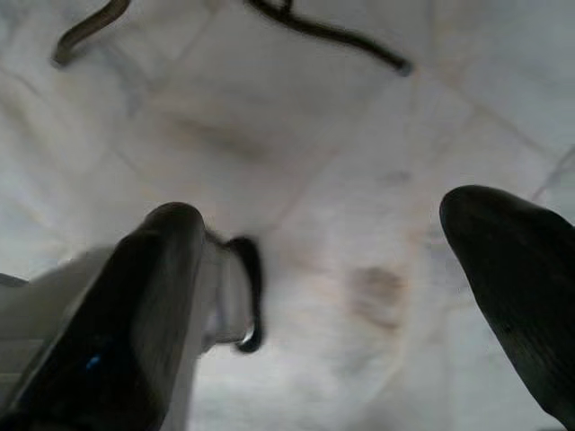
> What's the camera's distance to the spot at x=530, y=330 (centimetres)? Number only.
6.9
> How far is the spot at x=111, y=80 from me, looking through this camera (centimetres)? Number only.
64.5
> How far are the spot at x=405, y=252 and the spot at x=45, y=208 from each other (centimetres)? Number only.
65.3
